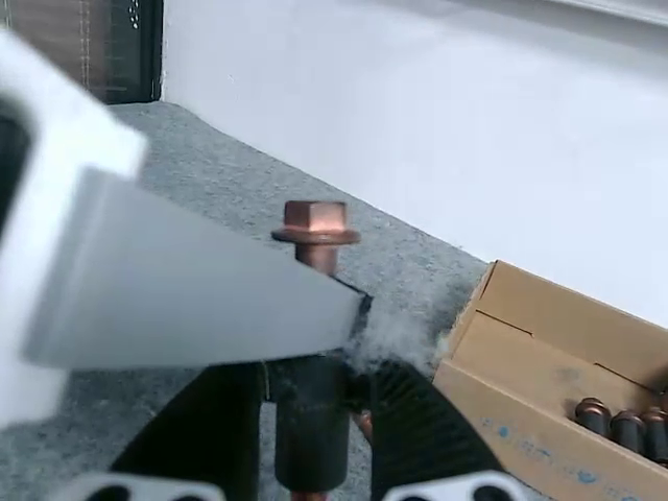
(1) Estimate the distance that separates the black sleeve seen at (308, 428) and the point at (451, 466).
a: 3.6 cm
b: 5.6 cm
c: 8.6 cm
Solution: a
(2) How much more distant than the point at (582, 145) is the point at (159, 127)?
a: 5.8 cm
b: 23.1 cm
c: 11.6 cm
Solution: b
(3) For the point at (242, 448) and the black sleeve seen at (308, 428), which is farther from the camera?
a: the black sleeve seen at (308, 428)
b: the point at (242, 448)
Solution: a
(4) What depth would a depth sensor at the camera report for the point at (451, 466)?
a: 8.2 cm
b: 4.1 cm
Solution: a
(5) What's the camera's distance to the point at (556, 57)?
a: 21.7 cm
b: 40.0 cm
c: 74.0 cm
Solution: b
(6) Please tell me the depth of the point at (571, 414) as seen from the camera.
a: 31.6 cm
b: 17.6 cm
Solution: a
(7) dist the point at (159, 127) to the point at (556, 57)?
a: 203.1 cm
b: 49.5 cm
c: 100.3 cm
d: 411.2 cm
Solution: b
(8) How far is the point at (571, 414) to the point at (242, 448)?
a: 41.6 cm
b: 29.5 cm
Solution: b
